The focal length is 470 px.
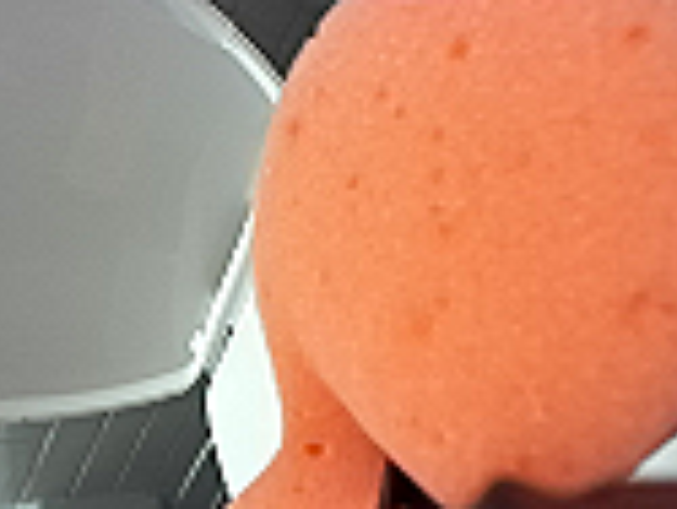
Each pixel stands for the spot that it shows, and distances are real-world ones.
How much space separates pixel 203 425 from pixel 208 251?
669 mm

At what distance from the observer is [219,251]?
17.18 inches

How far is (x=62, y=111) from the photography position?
0.337m

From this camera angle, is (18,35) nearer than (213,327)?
Yes

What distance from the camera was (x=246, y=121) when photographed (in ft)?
1.328

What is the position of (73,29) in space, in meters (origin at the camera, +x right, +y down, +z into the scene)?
(-0.177, -0.150, 0.321)

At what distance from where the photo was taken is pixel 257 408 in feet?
1.332

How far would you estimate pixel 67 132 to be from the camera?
13.55 inches

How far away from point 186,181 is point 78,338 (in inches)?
6.38

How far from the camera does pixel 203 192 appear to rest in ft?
1.348

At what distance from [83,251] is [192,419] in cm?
66.6

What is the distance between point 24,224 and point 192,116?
14.8 centimetres

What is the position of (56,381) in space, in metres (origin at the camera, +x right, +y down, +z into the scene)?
(-0.237, 0.108, 0.405)

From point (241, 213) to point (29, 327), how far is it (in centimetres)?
19.1

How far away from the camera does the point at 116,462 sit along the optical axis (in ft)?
2.956

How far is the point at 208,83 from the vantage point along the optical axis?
0.378m

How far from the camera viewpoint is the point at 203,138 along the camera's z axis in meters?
0.393

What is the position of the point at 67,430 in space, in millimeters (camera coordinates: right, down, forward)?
(-449, 293, 794)

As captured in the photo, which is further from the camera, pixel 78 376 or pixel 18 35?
pixel 78 376

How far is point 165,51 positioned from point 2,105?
113 millimetres

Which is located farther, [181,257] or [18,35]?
[181,257]
